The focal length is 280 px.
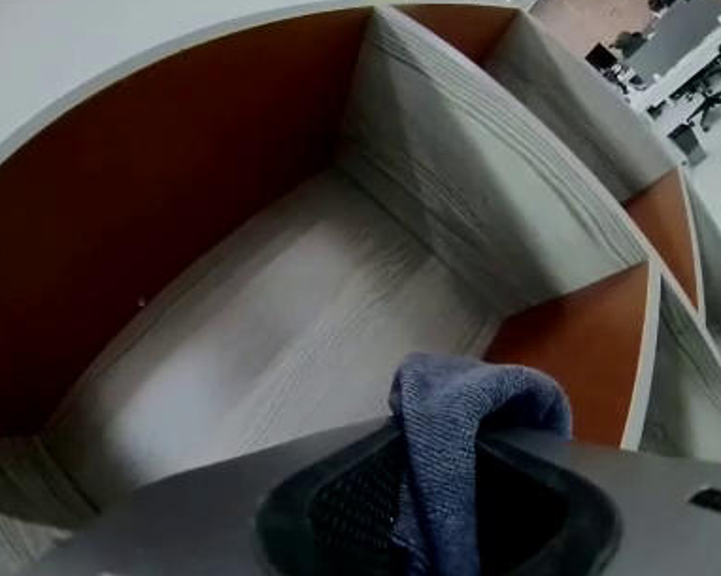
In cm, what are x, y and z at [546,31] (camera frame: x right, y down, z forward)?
(19.1, -29.5, 20.4)

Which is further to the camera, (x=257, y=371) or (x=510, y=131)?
(x=257, y=371)

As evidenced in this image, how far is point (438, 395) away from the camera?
0.084 m

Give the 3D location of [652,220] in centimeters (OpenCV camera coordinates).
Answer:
(29.1, -6.9, 18.8)

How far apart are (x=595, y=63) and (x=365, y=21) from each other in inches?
172.51

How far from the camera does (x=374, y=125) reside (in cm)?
17.3

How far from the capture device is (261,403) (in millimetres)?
165

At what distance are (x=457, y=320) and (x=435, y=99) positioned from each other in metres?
0.154

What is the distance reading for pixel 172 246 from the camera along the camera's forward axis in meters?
0.155

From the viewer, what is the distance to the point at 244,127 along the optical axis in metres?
0.131

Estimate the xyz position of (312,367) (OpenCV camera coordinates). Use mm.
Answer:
(-31, 49, 178)

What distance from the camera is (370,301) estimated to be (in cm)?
20.0

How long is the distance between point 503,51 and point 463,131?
0.260 m

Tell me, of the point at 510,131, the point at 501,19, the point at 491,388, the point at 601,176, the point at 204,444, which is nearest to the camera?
the point at 491,388

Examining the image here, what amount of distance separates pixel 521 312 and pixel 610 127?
0.877 ft

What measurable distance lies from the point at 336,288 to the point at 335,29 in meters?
0.153

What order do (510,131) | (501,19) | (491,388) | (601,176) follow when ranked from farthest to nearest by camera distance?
(601,176) > (501,19) > (510,131) > (491,388)

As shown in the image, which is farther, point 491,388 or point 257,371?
point 257,371

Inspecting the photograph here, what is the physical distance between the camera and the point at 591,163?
0.874 ft

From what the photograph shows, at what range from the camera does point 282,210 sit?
209 millimetres

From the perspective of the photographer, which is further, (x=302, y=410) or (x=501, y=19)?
(x=501, y=19)

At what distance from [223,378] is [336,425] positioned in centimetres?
7.2

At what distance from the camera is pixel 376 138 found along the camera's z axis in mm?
180
